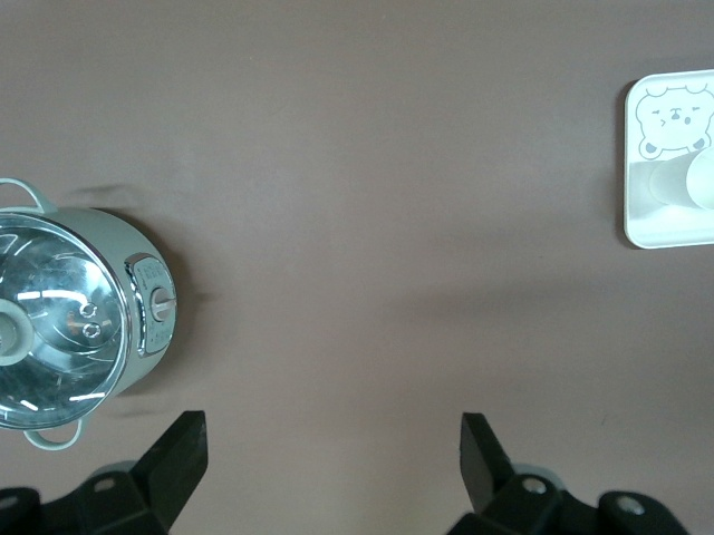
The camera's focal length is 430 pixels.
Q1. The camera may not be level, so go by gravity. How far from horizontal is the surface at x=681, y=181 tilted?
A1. Around 75 deg

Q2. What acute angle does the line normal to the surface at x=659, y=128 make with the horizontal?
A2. Around 89 deg

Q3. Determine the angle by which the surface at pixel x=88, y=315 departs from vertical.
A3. Around 87 deg

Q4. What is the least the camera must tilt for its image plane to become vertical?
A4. Around 83 deg

